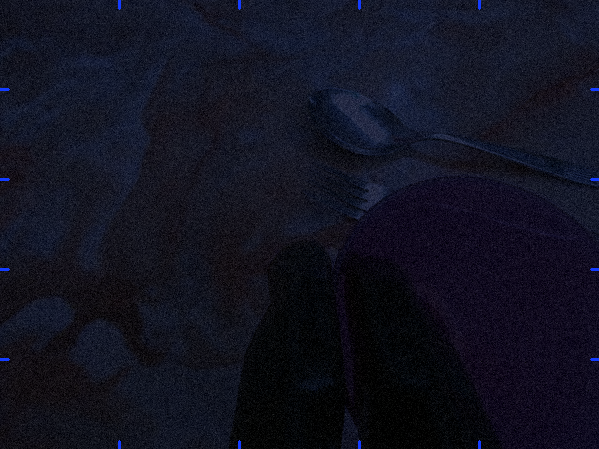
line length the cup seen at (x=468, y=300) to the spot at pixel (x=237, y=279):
10 cm
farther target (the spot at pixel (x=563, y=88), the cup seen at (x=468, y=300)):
the spot at pixel (x=563, y=88)
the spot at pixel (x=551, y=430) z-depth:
10 cm
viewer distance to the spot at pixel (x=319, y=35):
26 cm
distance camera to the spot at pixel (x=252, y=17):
28 cm
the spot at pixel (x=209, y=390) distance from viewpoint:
16 cm
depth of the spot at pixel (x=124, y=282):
18 cm
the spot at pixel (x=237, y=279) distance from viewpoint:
18 cm
